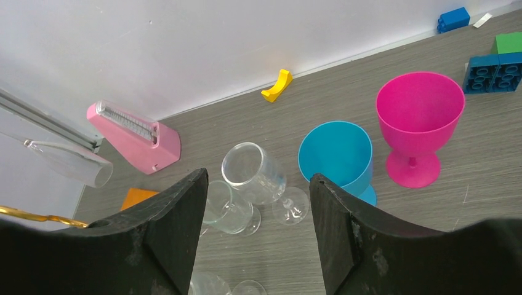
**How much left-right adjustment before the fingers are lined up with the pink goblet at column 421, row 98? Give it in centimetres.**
Right 19 cm.

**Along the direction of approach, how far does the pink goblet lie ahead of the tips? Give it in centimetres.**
17 cm.

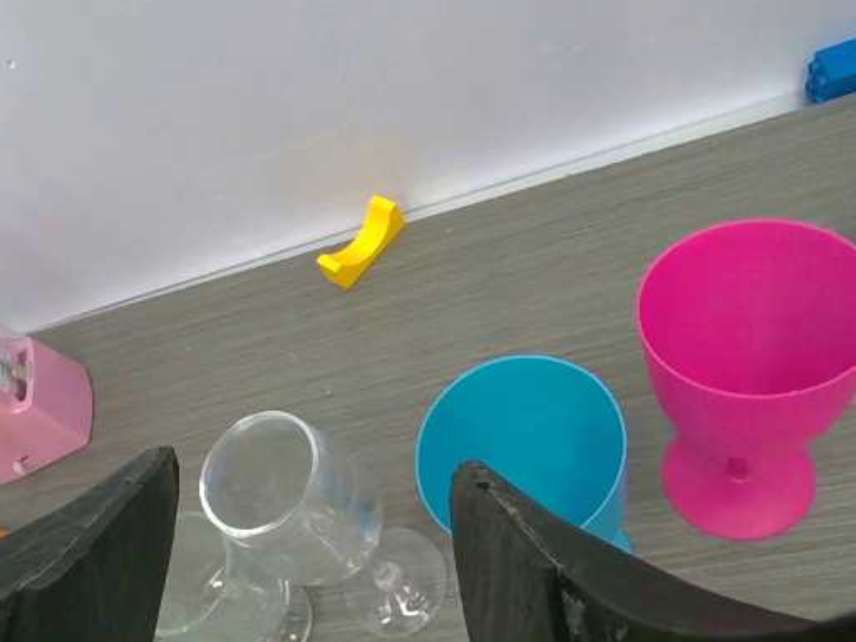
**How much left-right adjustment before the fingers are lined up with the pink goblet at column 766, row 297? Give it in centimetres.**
Right 19 cm.

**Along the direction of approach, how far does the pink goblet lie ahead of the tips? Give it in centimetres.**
15 cm.

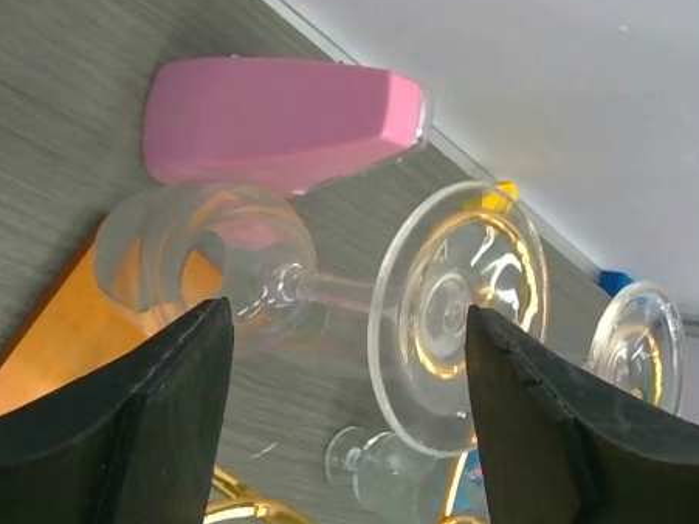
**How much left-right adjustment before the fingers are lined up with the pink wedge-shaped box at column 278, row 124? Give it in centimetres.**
Left 4 cm.

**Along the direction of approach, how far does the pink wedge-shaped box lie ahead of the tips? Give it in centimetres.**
22 cm.

